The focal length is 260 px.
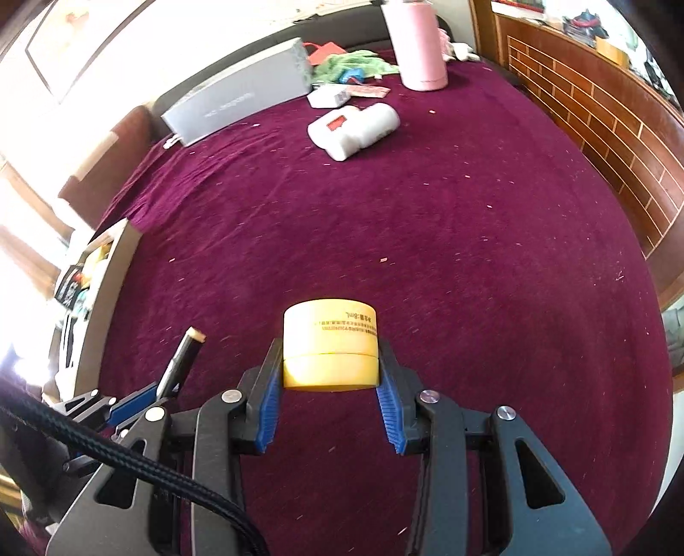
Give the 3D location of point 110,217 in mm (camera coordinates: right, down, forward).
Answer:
(-472, -138, 411)

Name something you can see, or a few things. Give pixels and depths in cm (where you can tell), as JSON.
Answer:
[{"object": "small round yellow jar", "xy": [331, 342], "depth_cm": 9.6}, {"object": "marker", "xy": [184, 359], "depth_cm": 15.2}, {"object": "wooden panel", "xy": [599, 128]}]

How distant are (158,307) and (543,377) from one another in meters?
0.322

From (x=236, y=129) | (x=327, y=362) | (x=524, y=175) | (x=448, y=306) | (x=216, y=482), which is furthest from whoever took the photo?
(x=236, y=129)

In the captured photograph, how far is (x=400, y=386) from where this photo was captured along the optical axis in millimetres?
87

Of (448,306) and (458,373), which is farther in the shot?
(448,306)

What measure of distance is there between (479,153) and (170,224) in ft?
1.208

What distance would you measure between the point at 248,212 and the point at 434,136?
206mm

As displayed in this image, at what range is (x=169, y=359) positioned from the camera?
0.192 meters

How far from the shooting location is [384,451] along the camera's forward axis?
116 millimetres

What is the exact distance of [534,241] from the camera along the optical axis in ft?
0.464

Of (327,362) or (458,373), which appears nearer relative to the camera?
(327,362)

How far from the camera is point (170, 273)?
24.8cm

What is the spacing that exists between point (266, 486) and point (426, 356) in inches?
4.96

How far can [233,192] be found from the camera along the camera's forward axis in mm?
278

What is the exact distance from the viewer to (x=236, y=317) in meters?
0.191

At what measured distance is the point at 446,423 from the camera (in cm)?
6.6

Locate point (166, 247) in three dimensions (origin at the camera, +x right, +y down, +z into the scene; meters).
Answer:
(-0.198, -0.041, 0.276)
